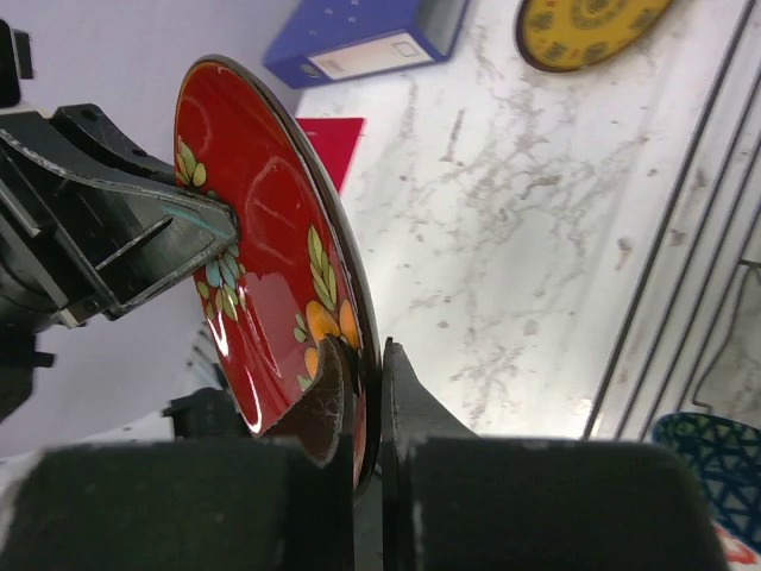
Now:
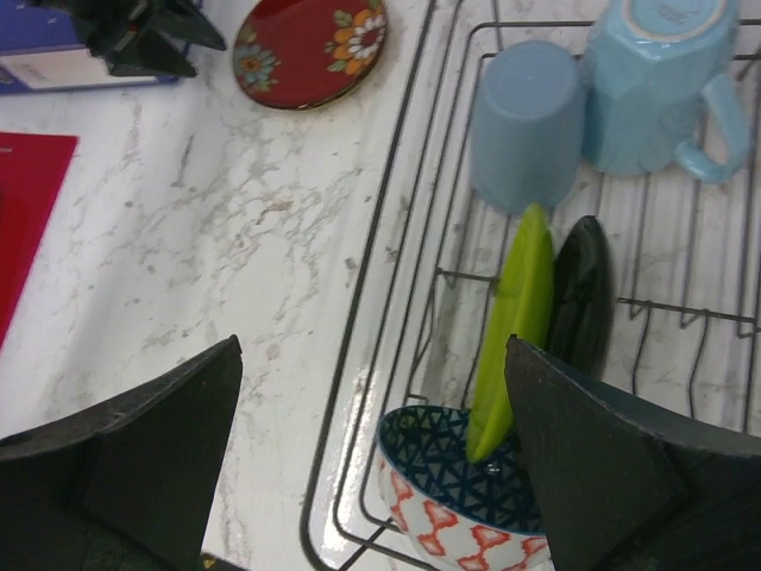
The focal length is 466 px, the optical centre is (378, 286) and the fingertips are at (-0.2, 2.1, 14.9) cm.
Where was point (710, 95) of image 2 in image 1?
out of view
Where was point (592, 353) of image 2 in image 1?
out of view
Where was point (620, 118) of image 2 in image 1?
out of view
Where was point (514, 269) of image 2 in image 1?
out of view
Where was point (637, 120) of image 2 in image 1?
out of view
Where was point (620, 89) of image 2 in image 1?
out of view
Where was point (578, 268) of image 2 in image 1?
out of view
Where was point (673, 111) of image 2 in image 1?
out of view
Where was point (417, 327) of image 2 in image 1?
[708, 323]
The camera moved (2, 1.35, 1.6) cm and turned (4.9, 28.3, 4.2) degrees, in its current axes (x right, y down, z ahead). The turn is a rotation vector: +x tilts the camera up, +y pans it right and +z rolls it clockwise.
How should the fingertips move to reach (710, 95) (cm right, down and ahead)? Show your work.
In image 1: out of view, so can't triangulate
Depth by eye ≈ 25.1 cm
Right of the camera ≈ 18.1 cm
Down from the camera ≈ -10.4 cm
Offset = (right, down, depth) - fingertips = (18.1, -10.4, 25.1) - (-0.2, 2.1, 14.9) = (18.3, -12.5, 10.2) cm
Would closing now pinch that exact spot? no
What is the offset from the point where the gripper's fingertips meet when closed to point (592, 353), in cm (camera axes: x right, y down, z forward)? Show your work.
In image 1: out of view, so can't triangulate
Depth by eye ≈ 21.9 cm
Right of the camera ≈ 10.2 cm
Down from the camera ≈ 3.2 cm
Offset = (right, down, depth) - fingertips = (10.2, 3.2, 21.9) - (-0.2, 2.1, 14.9) = (10.4, 1.1, 7.0) cm
Would closing now pinch that exact spot? no
